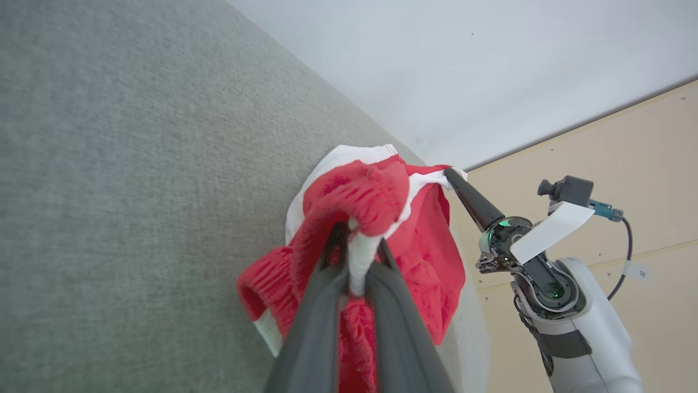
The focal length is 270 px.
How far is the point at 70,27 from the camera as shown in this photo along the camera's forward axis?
118 millimetres

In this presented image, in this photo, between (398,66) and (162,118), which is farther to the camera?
(398,66)

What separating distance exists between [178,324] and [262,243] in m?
0.057

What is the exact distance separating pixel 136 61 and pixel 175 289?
121 millimetres

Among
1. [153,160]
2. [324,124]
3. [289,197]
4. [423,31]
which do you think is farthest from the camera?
[423,31]

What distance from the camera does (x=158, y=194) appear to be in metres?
0.119

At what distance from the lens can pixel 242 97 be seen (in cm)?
19.7

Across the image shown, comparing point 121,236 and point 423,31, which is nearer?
point 121,236

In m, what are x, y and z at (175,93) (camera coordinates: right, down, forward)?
(-0.097, -0.055, 0.151)

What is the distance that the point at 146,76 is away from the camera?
141mm

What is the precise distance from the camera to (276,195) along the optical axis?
0.589 ft

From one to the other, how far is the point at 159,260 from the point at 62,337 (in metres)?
0.037

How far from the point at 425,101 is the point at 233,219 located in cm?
69.5

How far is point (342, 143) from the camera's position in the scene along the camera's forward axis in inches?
11.65

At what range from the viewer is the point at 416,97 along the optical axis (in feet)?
2.330

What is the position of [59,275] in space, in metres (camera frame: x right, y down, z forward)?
(-0.093, 0.028, 0.082)

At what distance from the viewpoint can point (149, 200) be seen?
0.115 m

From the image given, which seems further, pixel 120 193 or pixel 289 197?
pixel 289 197

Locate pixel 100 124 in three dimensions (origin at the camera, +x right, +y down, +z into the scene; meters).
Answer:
(-0.105, -0.028, 0.111)

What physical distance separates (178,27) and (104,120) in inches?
4.07

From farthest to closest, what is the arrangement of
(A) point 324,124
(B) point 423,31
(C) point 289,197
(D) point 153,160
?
(B) point 423,31, (A) point 324,124, (C) point 289,197, (D) point 153,160

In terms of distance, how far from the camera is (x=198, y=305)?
0.113 meters

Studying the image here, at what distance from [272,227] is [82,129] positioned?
9.9 cm
